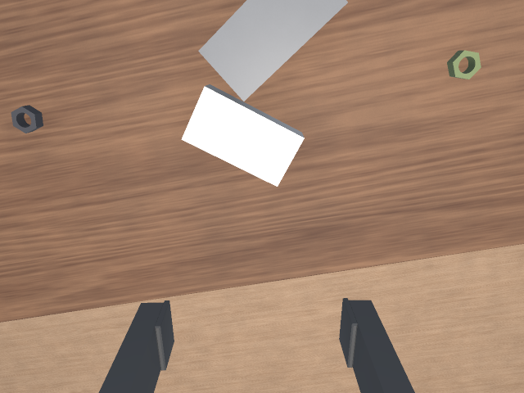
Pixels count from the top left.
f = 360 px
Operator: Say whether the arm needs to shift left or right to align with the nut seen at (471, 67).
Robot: Right
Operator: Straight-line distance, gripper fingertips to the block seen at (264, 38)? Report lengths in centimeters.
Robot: Roughly 19.3 centimeters
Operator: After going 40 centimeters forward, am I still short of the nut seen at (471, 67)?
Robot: Nope
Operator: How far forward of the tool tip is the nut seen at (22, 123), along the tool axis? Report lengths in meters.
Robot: Roughly 0.196 meters
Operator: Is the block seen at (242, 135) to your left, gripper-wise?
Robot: Yep
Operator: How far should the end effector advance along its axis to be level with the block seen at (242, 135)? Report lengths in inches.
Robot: Roughly 6.7 inches
